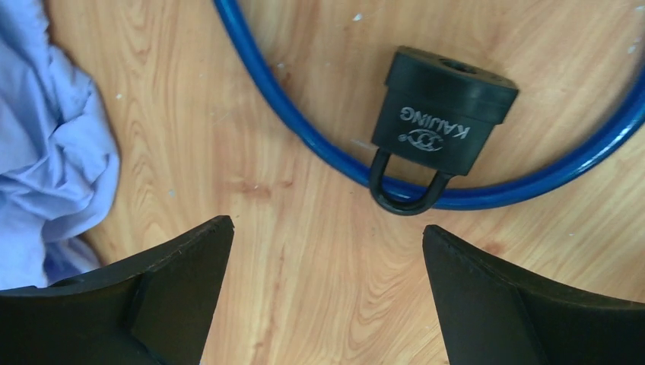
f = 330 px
What's your best estimate of how long the black padlock is, in centimetres? Number only.
Answer:
8.4
Estimate the black padlock's real width, not how big it looks in the image. Give it in centimetres. Number only.
Answer:
5.0
Depth to the black padlock, please. Give it in centimetres. Number only.
Answer:
14.3
From where this photo was taken, how far away is the lilac cloth at (59,157), in centimetres? Number only.
Answer:
25.5
